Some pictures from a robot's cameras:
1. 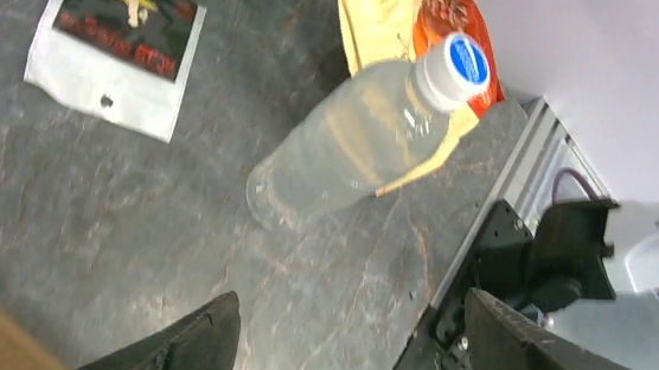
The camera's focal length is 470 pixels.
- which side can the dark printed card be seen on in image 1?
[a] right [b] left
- b
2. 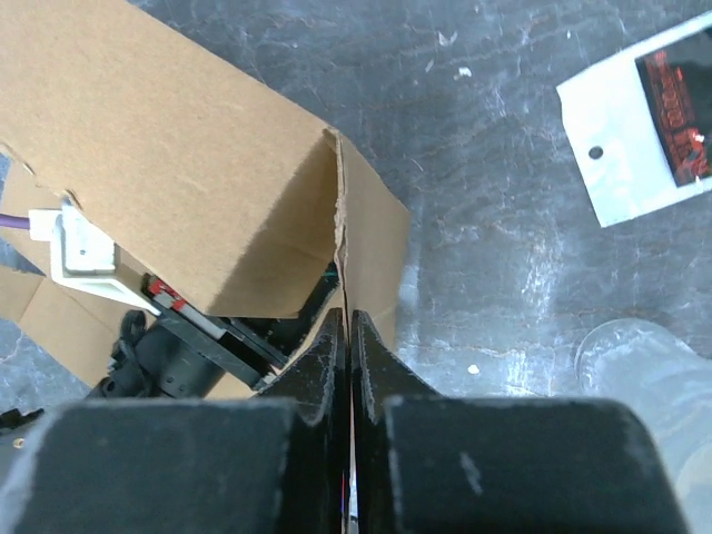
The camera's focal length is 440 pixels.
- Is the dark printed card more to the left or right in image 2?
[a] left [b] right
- b
